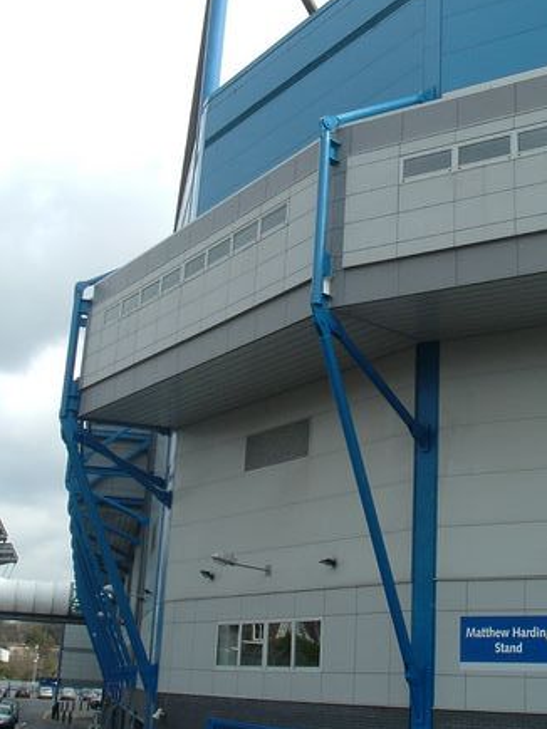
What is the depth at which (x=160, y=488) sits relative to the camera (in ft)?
92.9

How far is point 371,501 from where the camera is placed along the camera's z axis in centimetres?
1800

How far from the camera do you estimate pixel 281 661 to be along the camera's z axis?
2159 cm

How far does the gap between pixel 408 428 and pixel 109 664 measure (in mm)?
16430

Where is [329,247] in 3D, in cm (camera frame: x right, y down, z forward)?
(100, -209, 1874)

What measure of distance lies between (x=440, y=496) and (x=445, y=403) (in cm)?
170

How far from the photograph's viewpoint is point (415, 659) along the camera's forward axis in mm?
17853

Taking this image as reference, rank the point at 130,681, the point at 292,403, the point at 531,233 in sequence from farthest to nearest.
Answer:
the point at 130,681
the point at 292,403
the point at 531,233

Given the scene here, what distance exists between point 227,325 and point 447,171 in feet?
19.6

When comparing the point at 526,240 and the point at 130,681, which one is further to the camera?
the point at 130,681

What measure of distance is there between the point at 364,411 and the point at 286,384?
2820mm

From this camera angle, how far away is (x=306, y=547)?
71.2ft

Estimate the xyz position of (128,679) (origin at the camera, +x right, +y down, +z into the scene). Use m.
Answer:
(-3.97, 8.63, 29.87)

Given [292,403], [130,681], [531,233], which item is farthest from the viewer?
[130,681]

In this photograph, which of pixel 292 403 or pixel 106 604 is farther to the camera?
pixel 106 604

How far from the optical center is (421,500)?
18809mm

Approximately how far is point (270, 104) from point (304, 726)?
1470 centimetres

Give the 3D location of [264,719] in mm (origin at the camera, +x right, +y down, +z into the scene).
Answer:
(-172, 7045, 21532)

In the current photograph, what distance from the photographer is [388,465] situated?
1988 cm

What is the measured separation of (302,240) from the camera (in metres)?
19.7

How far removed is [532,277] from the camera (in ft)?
54.5

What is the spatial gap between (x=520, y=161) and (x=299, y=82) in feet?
31.6
